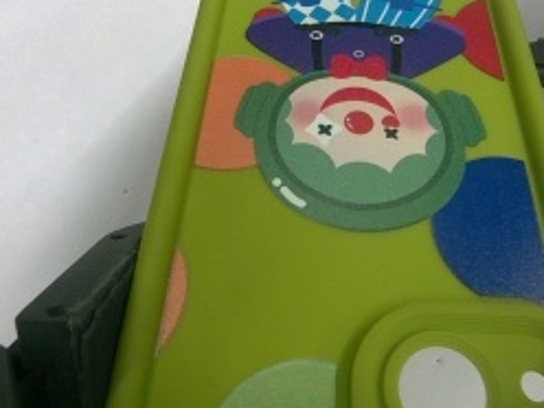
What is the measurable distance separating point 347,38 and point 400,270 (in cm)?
5.0

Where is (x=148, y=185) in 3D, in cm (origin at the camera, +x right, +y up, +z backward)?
(-4.5, 0.7, -17.7)

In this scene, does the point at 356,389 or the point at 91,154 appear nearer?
the point at 356,389

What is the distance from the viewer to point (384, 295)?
68mm

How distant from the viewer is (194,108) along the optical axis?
0.279ft

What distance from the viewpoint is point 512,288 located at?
0.067m

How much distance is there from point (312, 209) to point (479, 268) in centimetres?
2.7

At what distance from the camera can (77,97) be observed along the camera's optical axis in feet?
0.634

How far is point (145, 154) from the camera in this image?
0.183m

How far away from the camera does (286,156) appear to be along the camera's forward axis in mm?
80

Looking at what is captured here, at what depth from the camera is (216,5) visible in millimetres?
99

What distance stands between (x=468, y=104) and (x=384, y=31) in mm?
24

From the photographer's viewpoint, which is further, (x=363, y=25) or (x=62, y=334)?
(x=363, y=25)

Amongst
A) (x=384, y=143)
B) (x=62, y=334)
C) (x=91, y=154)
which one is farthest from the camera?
(x=91, y=154)

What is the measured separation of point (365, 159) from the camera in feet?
0.259

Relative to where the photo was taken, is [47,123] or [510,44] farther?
[47,123]

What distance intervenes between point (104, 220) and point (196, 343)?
0.114 m

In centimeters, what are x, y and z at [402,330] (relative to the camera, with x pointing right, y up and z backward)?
(1.8, -1.7, -6.4)

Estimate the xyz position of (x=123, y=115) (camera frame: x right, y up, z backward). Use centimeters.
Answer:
(-5.7, 3.4, -19.0)

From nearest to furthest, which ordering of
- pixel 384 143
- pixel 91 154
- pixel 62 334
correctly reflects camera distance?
pixel 62 334
pixel 384 143
pixel 91 154

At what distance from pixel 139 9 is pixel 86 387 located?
0.630 ft

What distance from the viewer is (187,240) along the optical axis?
7.4 centimetres

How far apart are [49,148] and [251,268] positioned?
139mm
